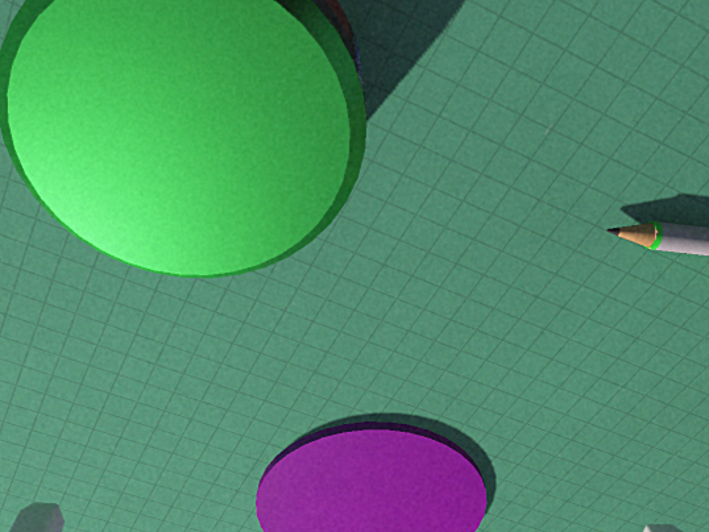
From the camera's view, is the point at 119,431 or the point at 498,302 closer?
the point at 498,302

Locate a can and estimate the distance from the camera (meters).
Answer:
(185, 102), 0.164 meters

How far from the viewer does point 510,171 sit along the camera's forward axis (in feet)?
0.713

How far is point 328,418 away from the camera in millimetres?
274

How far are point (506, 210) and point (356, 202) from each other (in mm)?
45

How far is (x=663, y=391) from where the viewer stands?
27.1 centimetres

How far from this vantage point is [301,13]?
155mm

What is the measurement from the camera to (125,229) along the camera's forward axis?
18.3 cm

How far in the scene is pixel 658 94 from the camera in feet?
0.672

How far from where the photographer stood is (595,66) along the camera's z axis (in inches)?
7.86

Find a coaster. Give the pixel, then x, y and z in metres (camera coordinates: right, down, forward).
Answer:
(370,497), at (0.006, 0.090, 0.295)

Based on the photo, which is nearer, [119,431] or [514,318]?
[514,318]

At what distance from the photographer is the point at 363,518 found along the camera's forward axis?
0.302m

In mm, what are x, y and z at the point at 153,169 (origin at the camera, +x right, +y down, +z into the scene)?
(-47, -23, 174)

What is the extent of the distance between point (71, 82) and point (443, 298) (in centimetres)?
13.2

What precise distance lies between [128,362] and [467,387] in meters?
0.118

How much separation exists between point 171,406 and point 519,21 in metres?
0.174

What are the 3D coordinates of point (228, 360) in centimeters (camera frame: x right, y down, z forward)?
(-4.3, 3.2, 25.6)
